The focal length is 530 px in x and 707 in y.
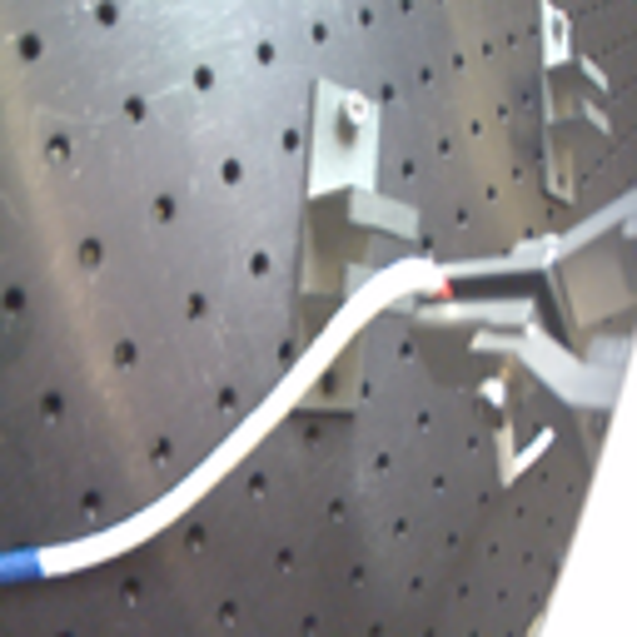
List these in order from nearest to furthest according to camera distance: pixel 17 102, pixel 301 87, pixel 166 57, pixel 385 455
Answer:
pixel 17 102 → pixel 166 57 → pixel 301 87 → pixel 385 455

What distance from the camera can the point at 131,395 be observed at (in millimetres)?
145

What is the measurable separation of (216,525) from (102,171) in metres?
0.09

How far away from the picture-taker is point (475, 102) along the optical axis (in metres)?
0.23

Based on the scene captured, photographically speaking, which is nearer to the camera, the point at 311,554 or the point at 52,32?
the point at 52,32

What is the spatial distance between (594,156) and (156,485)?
30.0cm

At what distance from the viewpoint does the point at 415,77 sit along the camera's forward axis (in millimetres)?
208

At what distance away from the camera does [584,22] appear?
0.30m

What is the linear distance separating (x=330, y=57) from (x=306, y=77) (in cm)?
1.4

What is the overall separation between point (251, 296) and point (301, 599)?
84 millimetres

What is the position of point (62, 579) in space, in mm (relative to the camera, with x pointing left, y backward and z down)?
(76, -132, 56)

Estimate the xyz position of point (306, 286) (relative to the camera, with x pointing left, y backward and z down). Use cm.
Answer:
(0.6, -17.4, -0.9)

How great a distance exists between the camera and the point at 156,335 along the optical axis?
5.88 inches

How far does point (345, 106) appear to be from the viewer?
0.18 metres

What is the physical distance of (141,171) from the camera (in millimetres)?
146

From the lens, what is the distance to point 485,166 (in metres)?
0.23

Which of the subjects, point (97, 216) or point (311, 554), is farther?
point (311, 554)

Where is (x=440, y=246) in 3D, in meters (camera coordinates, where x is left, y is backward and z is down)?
(-0.049, -0.217, -0.024)

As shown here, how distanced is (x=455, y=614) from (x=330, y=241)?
14.9 centimetres

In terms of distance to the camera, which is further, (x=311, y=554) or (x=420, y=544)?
(x=420, y=544)

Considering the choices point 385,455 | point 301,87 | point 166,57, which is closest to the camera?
point 166,57

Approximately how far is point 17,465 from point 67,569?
0.03 metres

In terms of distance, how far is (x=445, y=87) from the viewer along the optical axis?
0.717 feet
